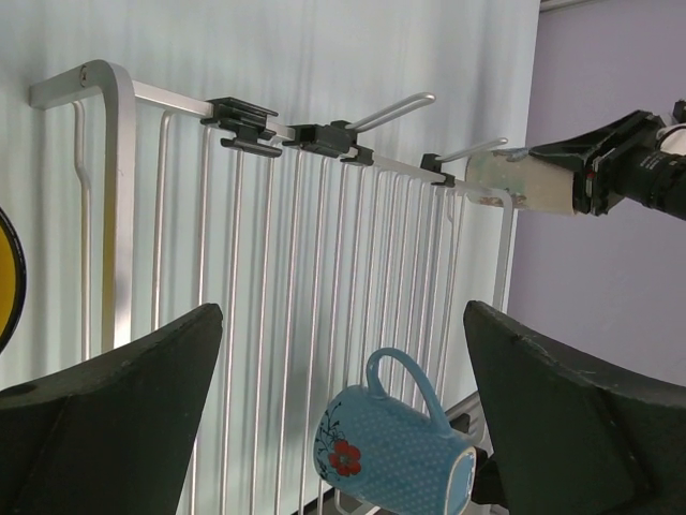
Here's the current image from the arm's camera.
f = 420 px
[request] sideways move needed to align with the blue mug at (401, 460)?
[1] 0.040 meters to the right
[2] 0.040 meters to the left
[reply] [1]
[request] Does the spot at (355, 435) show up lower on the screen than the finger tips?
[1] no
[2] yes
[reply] [2]
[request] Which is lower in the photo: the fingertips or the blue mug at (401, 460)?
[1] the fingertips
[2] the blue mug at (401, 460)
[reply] [2]
